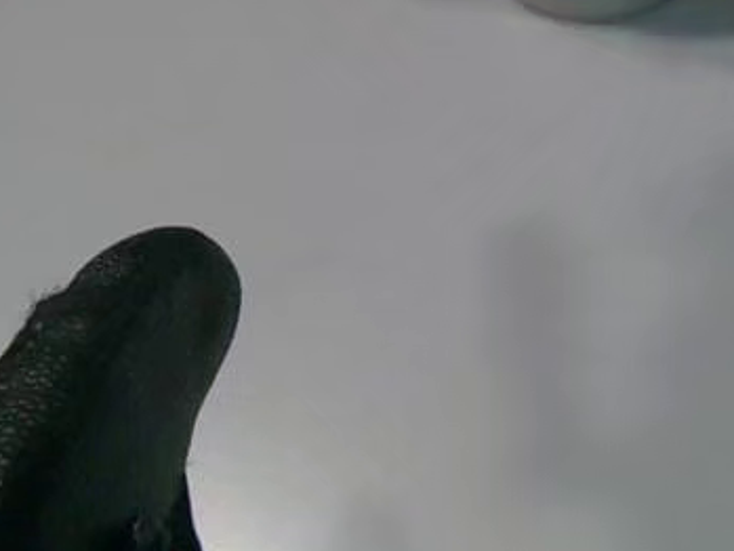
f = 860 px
What's the distance from my viewpoint to the spot at (566, 68)? Answer: 309 mm
What's the distance from my viewpoint to the spot at (310, 154)? Answer: 301 mm
What's the distance from my viewpoint to the spot at (78, 291)? Answer: 82 mm
